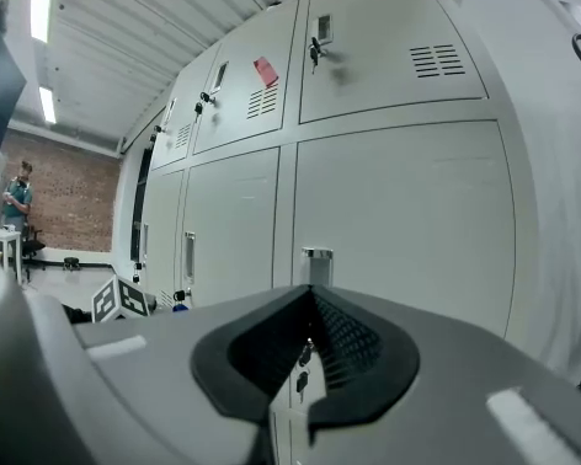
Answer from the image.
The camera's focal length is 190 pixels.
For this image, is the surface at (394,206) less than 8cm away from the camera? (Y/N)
N
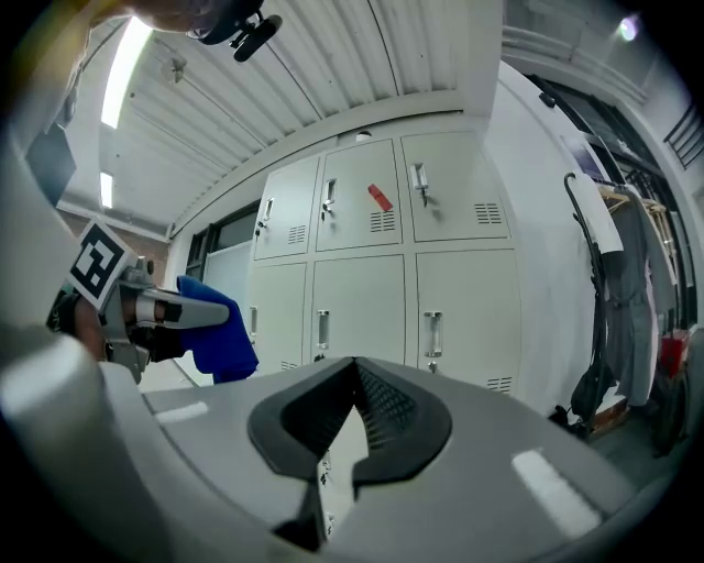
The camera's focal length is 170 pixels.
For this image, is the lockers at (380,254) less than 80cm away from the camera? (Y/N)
Y
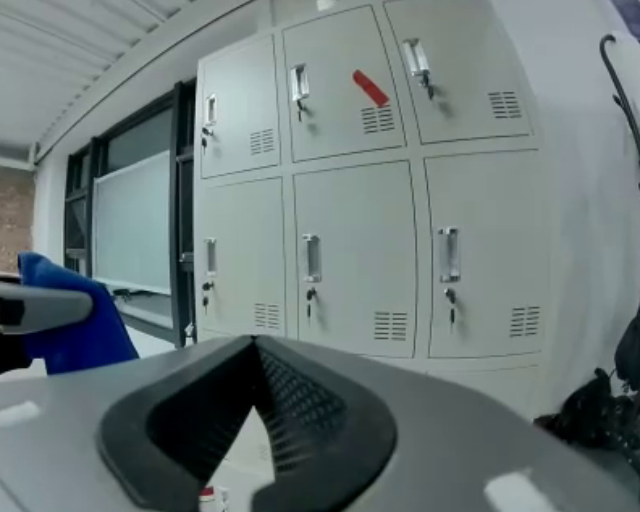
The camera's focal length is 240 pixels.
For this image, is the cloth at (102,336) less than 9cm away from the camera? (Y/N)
N
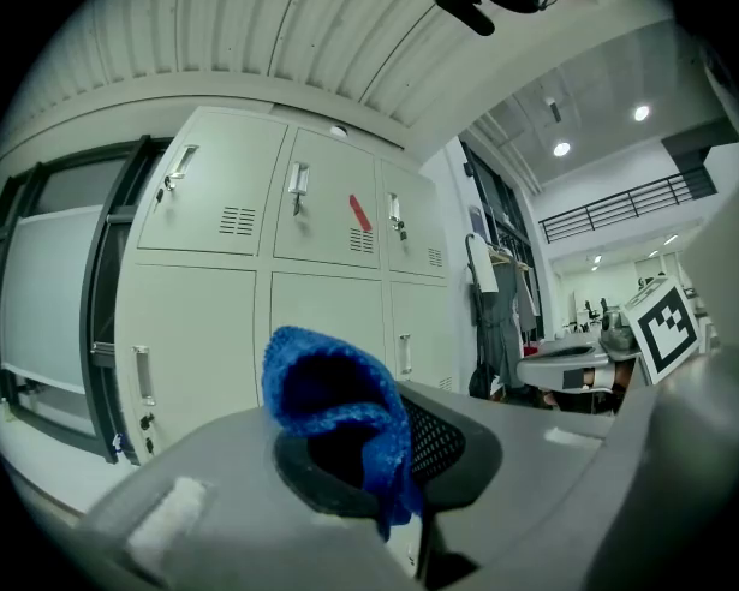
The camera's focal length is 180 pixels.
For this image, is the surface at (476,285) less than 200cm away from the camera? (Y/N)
Y
